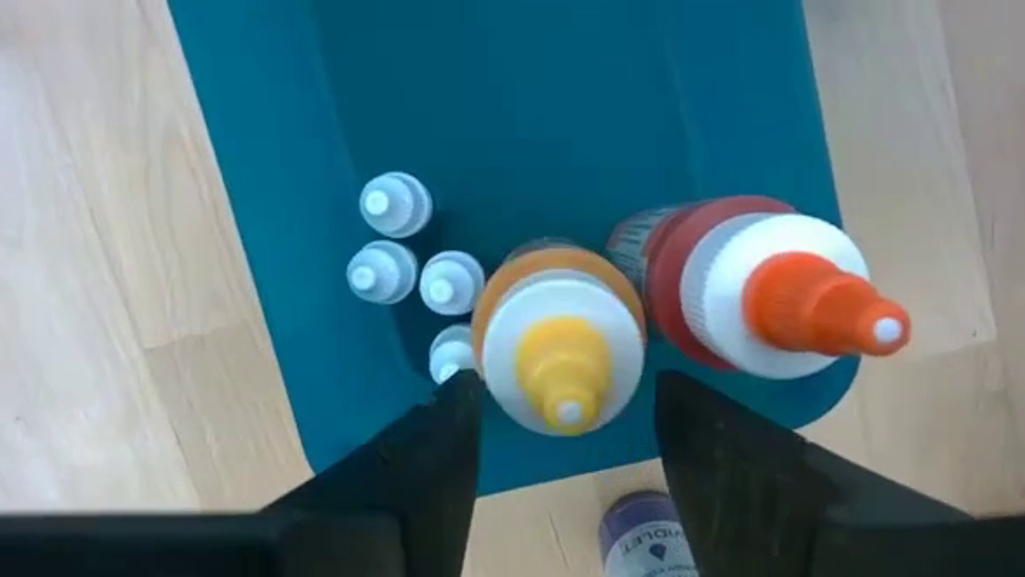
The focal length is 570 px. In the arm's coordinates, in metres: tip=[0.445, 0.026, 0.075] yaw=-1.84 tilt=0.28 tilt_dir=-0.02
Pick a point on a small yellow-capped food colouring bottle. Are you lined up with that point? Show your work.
Small yellow-capped food colouring bottle: pixel (558, 355)
Spot straight below the gripper: (570, 410)
Error right in the image ≈ -0.003 m
Error up in the image ≈ 0.015 m
Image right, in the arm's axes = (cos(yaw), sin(yaw)) = (cos(-1.84), sin(-1.84)) = (-0.266, -0.964)
Image up, in the arm's axes = (-sin(yaw), cos(yaw)) = (0.964, -0.266)
Move = error right * image right + error up * image up = -0.003 * (-0.266, -0.964) + 0.015 * (0.964, -0.266) = (0.015, -0.001) m
New position = tip + move = (0.445, 0.026) + (0.015, -0.001) = (0.460, 0.025) m
Length of the move = sqrt(0.015^2 + (-0.001)^2) = 0.015 m
Lined up (within 0.02 m)? 0.015 < 0.02, so yes
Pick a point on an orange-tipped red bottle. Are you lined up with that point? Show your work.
Orange-tipped red bottle: pixel (760, 299)
Spot straight below the gripper: (570, 410)
Error right in the image ≈ 0.027 m
Error up in the image ≈ 0.023 m
Image right, in the arm's axes = (cos(yaw), sin(yaw)) = (cos(-1.84), sin(-1.84)) = (-0.266, -0.964)
Image up, in the arm's axes = (-sin(yaw), cos(yaw)) = (0.964, -0.266)
Move = error right * image right + error up * image up = 0.027 * (-0.266, -0.964) + 0.023 * (0.964, -0.266) = (0.015, -0.032) m
New position = tip + move = (0.445, 0.026) + (0.015, -0.032) = (0.460, -0.006) m
Length of the move = sqrt(0.015^2 + (-0.032)^2) = 0.035 m
Lined up (within 0.02 m)? 0.035 >= 0.02, so no
